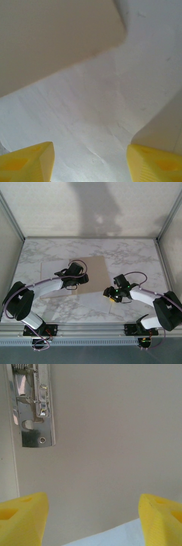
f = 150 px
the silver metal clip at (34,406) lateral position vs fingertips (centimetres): left: 5.4
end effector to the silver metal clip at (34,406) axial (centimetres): 6.7
